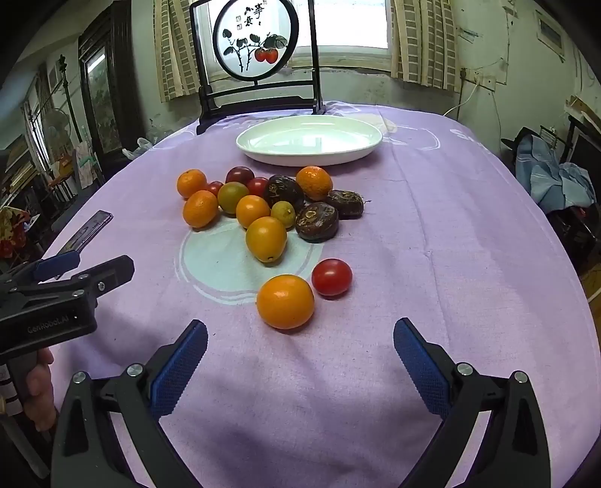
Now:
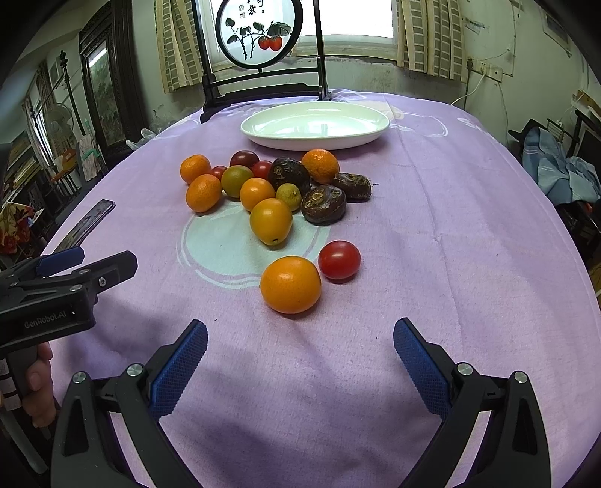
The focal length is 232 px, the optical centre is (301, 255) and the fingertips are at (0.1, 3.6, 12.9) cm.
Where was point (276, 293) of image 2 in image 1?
[271, 309]
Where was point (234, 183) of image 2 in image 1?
[230, 199]
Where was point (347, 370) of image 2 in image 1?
[339, 382]
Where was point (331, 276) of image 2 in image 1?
[324, 292]
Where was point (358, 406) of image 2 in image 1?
[351, 415]
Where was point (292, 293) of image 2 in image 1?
[287, 310]
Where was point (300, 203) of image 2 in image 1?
[294, 220]
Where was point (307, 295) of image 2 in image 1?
[301, 311]
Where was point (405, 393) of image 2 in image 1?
[396, 402]
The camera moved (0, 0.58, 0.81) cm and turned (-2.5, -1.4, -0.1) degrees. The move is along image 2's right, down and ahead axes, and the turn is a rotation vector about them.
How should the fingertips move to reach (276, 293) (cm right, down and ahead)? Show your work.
In image 1: (271, 309)
Lens distortion: small
With the camera's turn undone = (271, 309) rotated by (2.5, 1.4, 0.1) degrees = (277, 298)
Parallax in y = 298 − 293 = 5 px, too small to triangulate
Depth ≈ 14.0 cm
Right of the camera = (x − centre x) × depth ÷ focal length = (276 − 301) × 14.0 ÷ 232 = -1.5 cm
Down from the camera = (y − centre y) × depth ÷ focal length = (293 − 255) × 14.0 ÷ 232 = 2.3 cm
From the fingertips = (right, down, depth) − fingertips = (-1.5, 2.3, 14.0) − (0.1, 3.6, 12.9) = (-1.6, -1.3, 1.1) cm
Between the fingers? maybe
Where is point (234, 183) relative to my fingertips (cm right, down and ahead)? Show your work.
In image 1: (230, 199)
Lens distortion: small
With the camera's turn undone = (230, 199) rotated by (2.5, 1.4, 0.1) degrees = (235, 188)
Parallax in y = 188 − 183 = 5 px, too small to triangulate
Depth ≈ 23.7 cm
Right of the camera ≈ -7.3 cm
Down from the camera ≈ -7.9 cm
From the fingertips = (right, down, depth) − fingertips = (-7.3, -7.9, 23.7) − (0.1, 3.6, 12.9) = (-7.4, -11.5, 10.8) cm
Between the fingers? no
